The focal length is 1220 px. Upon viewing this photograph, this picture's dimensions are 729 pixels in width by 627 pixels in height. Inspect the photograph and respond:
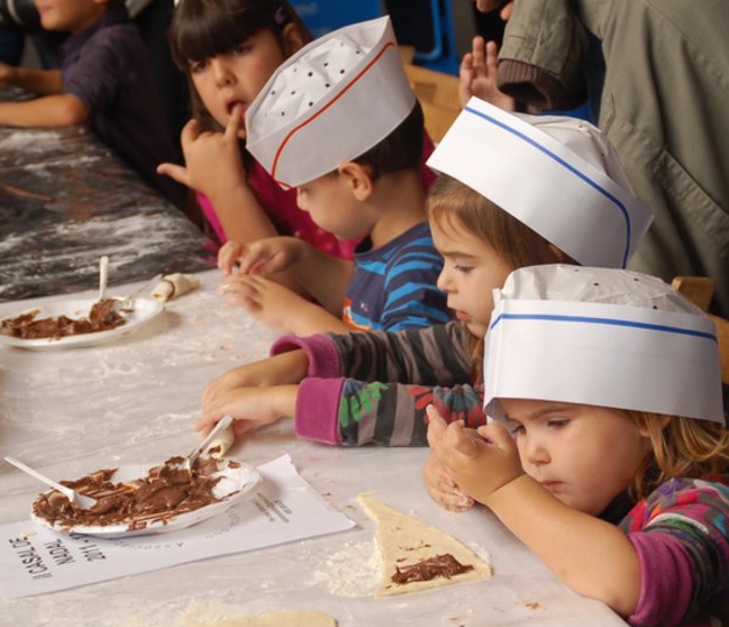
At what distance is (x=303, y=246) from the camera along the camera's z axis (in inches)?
92.4

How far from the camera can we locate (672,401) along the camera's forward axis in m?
1.22

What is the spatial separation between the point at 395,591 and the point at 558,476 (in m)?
0.25

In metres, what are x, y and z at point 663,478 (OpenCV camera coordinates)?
(0.31, 0.17, 1.25)

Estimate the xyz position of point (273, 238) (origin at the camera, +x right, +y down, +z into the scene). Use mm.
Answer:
(-170, -140, 2285)

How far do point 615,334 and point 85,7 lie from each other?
11.1ft

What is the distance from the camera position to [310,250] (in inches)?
93.0

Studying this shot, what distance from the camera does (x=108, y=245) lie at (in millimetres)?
2439

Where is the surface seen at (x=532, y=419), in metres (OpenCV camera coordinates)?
(0.18, 0.11, 1.28)

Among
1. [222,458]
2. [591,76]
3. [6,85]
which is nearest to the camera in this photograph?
[222,458]

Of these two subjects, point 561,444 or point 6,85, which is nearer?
point 561,444

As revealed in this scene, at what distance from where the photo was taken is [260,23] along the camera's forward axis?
2668mm

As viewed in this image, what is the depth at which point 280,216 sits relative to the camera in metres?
2.89

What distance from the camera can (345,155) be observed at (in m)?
2.05

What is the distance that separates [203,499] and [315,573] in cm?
19

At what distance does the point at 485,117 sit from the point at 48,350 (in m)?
0.75

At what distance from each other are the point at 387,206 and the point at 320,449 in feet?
2.43

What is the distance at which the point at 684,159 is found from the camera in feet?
6.01

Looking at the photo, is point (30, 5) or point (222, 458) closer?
point (222, 458)

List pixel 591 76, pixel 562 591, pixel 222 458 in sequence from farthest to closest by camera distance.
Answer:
1. pixel 591 76
2. pixel 222 458
3. pixel 562 591

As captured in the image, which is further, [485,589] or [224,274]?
[224,274]

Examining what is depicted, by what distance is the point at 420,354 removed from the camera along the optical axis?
5.64 feet

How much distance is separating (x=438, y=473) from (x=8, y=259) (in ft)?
4.46
